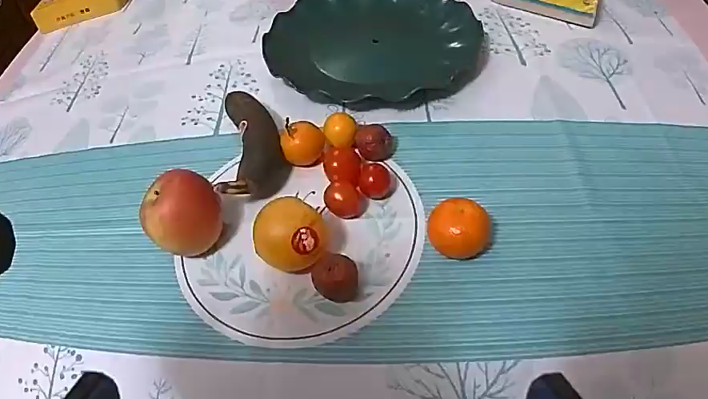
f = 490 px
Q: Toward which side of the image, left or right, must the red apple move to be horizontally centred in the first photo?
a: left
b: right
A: b
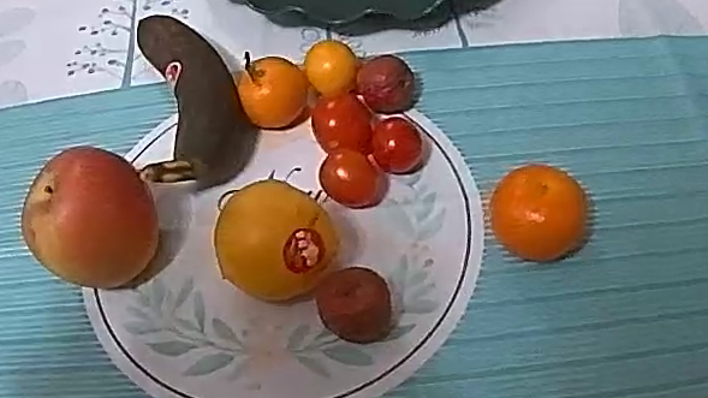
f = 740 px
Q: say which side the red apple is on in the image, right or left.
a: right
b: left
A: b
